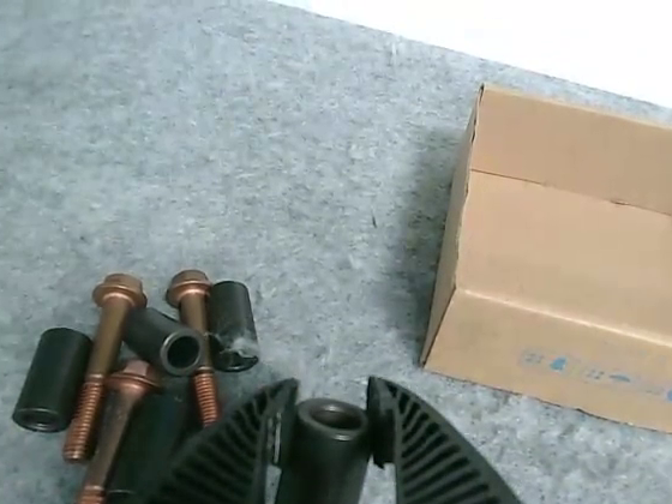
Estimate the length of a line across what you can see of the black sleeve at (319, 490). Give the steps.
Actual size ≈ 1.9 cm
Edge pixels: (280, 480), (359, 500)
Size in the image = sqrt((359 - 280)^2 + (500 - 480)^2) = 81 px
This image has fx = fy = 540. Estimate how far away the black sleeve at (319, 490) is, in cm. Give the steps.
Depth = focal length * actual size / size in the image = 540 * 1.9 / 81 = 12.7 cm
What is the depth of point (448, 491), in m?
0.092
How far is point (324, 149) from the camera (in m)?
0.323
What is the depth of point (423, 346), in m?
0.238
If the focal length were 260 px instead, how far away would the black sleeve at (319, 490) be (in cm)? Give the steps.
Depth = focal length * actual size / size in the image = 260 * 1.9 / 81 = 6.1 cm
